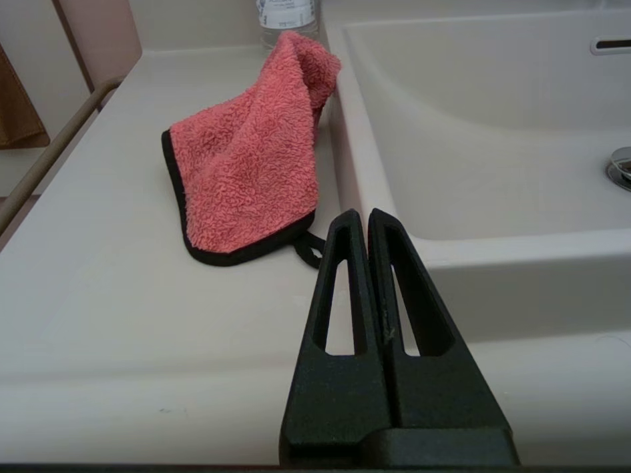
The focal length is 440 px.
the surface at x=575, y=353 camera distance ... 195 millimetres.
straight-line distance the towel seen at x=246, y=151 to the surface at x=575, y=353 ... 199 millimetres.
camera-to-surface at x=406, y=122 distance ... 457 millimetres.
